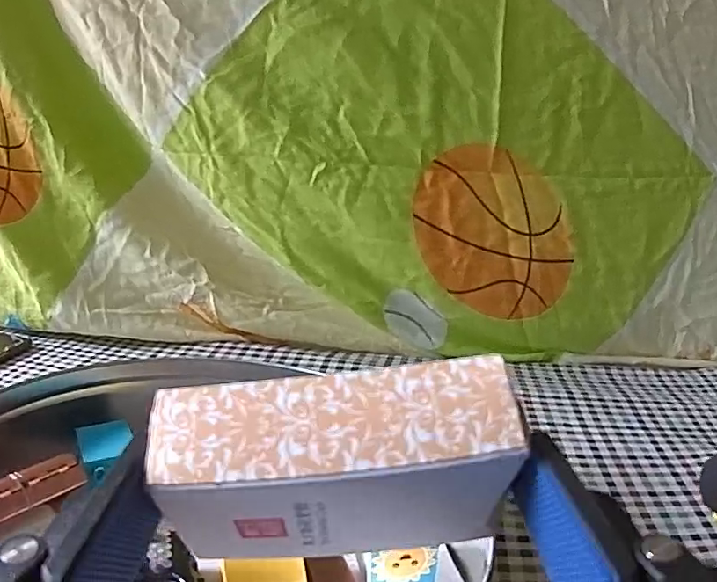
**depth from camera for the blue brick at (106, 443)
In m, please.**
0.262 meters

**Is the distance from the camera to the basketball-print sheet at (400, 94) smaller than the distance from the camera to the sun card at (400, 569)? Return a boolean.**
false

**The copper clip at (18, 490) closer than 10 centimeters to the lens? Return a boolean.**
false

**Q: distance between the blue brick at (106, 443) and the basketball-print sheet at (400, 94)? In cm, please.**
35.7 centimeters

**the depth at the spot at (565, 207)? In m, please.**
0.463 meters

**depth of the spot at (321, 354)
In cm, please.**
51.9 centimeters

